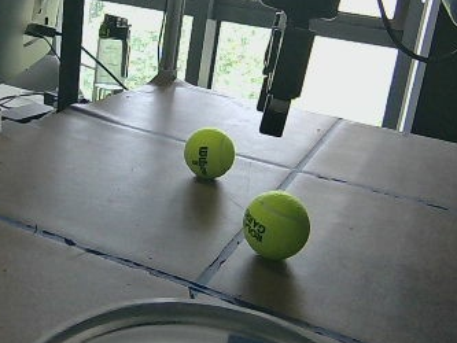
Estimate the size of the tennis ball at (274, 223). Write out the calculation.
True span ~ 6.6 cm
Opposite edges: (251, 200), (300, 249)
Span in pixels = sqrt((300 - 251)**2 + (249 - 200)**2) = 69 px
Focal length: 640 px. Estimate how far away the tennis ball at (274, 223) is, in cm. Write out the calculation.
Distance from the camera = focal length * true span / span in pixels = 640 * 6.6 / 69 = 61.2 cm
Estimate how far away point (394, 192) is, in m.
0.884
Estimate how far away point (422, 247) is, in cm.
71.5
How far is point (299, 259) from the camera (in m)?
0.653
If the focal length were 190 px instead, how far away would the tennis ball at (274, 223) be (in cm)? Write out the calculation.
Distance from the camera = focal length * true span / span in pixels = 190 * 6.6 / 69 = 18.2 cm
